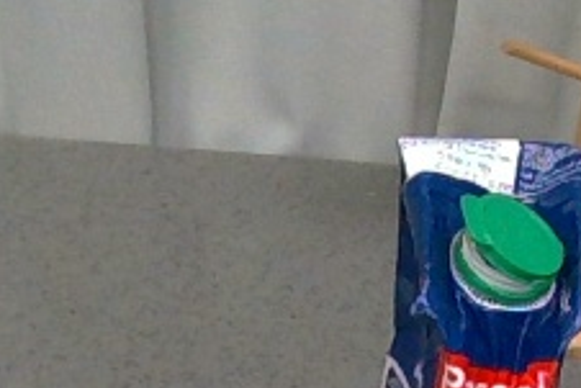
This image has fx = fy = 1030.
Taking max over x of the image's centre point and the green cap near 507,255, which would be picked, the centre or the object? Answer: The object
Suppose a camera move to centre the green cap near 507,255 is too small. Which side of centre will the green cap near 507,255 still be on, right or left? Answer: Right
